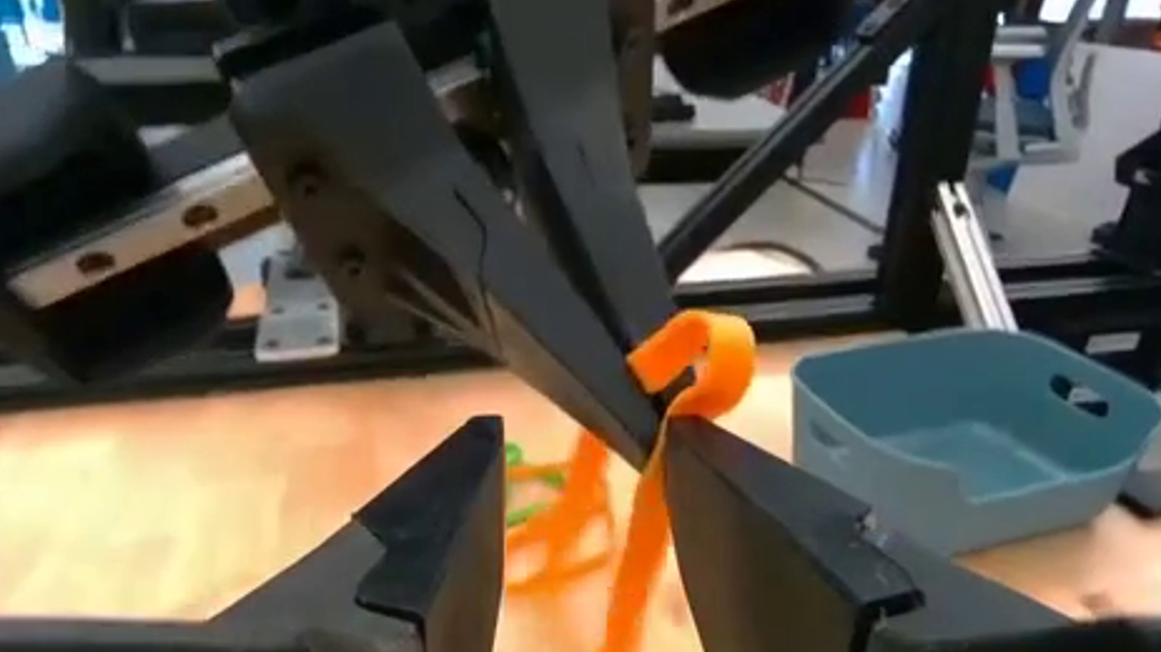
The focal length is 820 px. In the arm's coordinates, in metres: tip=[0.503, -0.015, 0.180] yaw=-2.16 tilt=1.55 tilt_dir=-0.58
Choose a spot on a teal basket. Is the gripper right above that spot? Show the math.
Teal basket: at (971, 427)
Spot straight below the gripper: below the picture
Offset right in the picture ≈ 0.235 m
Offset up in the picture ≈ 0.299 m
Picture right, in the arm's axes = (cos(yaw), sin(yaw)) = (cos(-2.16), sin(-2.16)) = (-0.556, -0.831)
Picture up, in the arm's axes = (-sin(yaw), cos(yaw)) = (0.831, -0.556)
Move = offset right × picture right + offset up × picture up = 0.235 × (-0.556, -0.831) + 0.299 × (0.831, -0.556) = (0.118, -0.362) m
Target = tip + move = (0.503, -0.015) + (0.118, -0.362) = (0.621, -0.377) m
Distance to move = √(0.118² + (-0.362)²) = 0.381 m
Lined up (within 0.02 m)? 0.381 ≥ 0.02, so no
